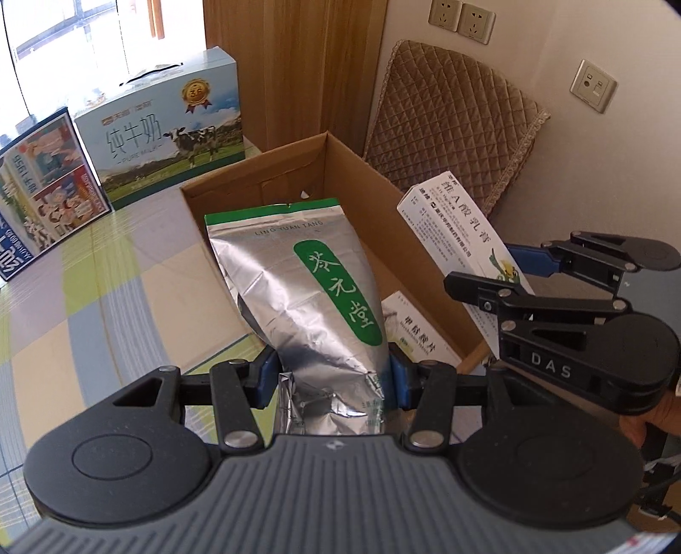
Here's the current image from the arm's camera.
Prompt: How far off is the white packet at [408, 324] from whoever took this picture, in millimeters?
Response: 368

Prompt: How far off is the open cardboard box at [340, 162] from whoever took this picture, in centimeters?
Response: 41.2

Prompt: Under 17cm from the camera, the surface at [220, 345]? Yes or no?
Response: no

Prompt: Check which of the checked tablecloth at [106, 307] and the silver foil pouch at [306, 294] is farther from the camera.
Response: checked tablecloth

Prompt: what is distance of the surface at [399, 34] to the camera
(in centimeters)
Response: 67.0

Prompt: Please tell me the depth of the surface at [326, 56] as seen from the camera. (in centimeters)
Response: 66.2

